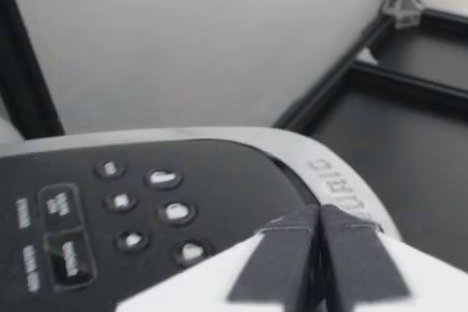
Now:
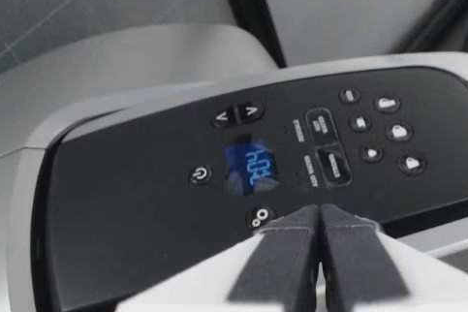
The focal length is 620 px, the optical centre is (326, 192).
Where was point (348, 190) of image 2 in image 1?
[87, 292]
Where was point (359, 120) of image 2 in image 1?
[120, 198]
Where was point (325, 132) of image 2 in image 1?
[64, 214]
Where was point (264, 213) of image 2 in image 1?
out of view
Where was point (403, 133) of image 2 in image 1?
[182, 213]
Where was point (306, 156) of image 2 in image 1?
[28, 247]
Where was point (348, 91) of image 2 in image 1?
[109, 163]
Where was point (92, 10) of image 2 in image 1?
out of view
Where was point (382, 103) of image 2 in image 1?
[156, 177]
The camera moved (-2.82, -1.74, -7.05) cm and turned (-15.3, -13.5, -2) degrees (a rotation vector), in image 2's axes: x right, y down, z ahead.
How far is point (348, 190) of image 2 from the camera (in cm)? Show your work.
Match in image 1: (87, 292)
Lens distortion: small
With the camera's turn undone = (87, 292) rotated by (15.3, 13.5, 2) degrees = (245, 118)
Disparity in x = 245 - 348 = -103 px
Pixels from centre = 245 - 326 = -81 px
Depth = (focal length · move right - pixels from centre · move ahead) / disparity = (620 · (-2.82) - (-81) · (-7.05)) / (-103) = (-1748.4 - 571.05) / (-103) = -2319.45 / (-103) = 22.5 cm
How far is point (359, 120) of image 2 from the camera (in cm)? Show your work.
Match in image 1: (120, 198)
Lens distortion: small
With the camera's turn undone = (120, 198) rotated by (15.3, 13.5, 2) degrees = (272, 27)
Disparity in y = 27 - 120 = -93 px
Pixels from centre = 27 - 192 = -165 px
Depth = (focal length · move down - pixels from centre · move ahead) / disparity = (620 · (-1.74) - (-165) · (-7.05)) / (-93) = (-1078.8 - 1163.25) / (-93) = -2242.05 / (-93) = 24.1 cm
